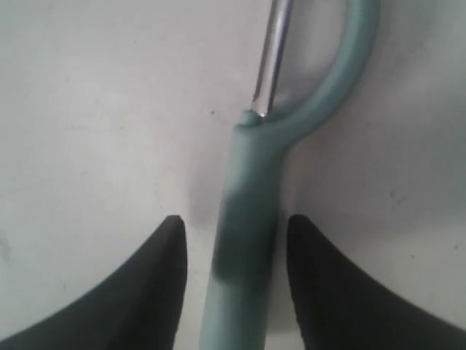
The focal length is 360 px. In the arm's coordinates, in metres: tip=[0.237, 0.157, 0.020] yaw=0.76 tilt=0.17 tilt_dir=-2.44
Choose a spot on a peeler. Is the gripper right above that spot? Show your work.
Peeler: at (251, 168)
Spot straight below the gripper: (236, 260)
Error right in the image ≈ 0.003 m
Error up in the image ≈ 0.033 m
Image right, in the arm's axes = (cos(yaw), sin(yaw)) = (cos(0.76), sin(0.76)) = (0.725, 0.689)
Image up, in the arm's axes = (-sin(yaw), cos(yaw)) = (-0.689, 0.725)
Move = error right · image right + error up · image up = 0.003 · (0.725, 0.689) + 0.033 · (-0.689, 0.725) = (-0.021, 0.026) m
Goal = tip + move = (0.237, 0.157) + (-0.021, 0.026) = (0.216, 0.183) m
Length of the move = √((-0.021)² + 0.026²) = 0.033 m
Lined up (within 0.02 m)? 0.033 ≥ 0.02, so no
